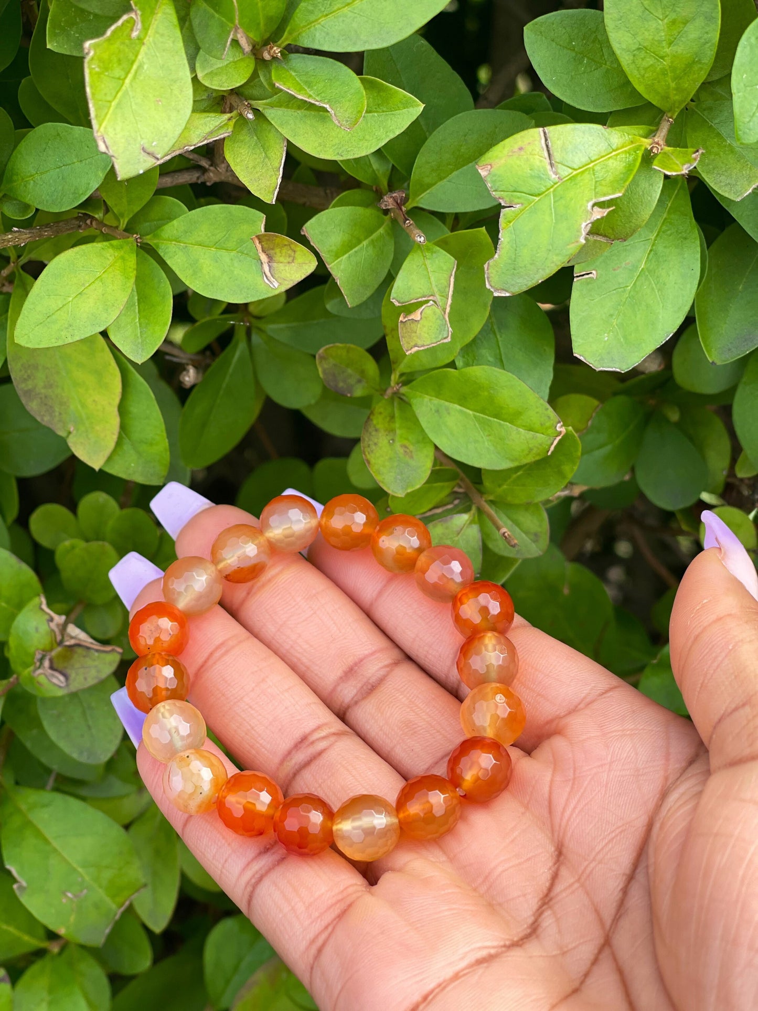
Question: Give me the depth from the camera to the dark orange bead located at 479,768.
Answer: 200 mm

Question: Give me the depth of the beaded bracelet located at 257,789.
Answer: 200 mm

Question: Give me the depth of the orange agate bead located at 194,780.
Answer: 202 mm

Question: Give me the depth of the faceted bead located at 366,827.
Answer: 197 mm

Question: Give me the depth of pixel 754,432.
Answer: 197 mm

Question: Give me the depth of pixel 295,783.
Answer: 213 mm

